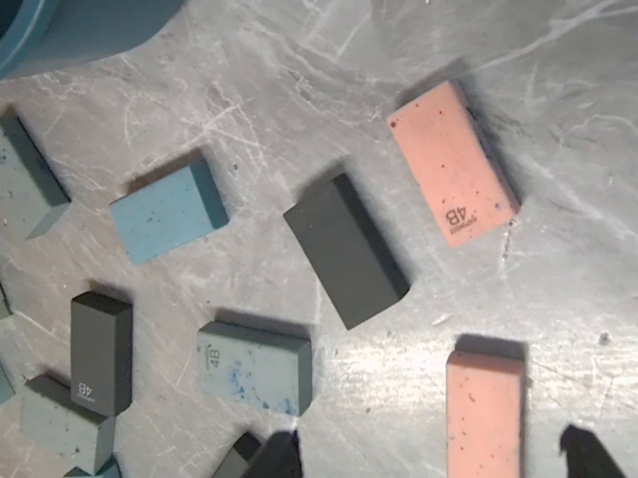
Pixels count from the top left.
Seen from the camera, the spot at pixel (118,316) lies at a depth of 257 millimetres.
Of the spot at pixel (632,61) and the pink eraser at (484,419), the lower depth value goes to the spot at pixel (632,61).
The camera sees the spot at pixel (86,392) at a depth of 274 millimetres.
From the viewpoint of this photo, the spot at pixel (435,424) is 205 millimetres away.
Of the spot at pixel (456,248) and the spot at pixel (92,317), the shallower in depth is the spot at pixel (456,248).
